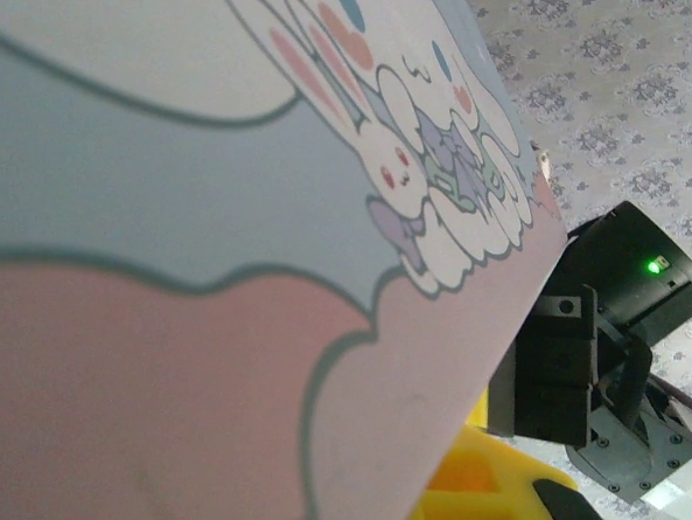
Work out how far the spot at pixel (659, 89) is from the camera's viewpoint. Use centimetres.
55.7
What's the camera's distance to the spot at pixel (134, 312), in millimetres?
36
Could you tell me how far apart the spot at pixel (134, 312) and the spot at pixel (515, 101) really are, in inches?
25.7
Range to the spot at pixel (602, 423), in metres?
0.243
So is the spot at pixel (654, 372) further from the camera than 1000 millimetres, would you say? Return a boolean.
False
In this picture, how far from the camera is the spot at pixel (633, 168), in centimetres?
57.9
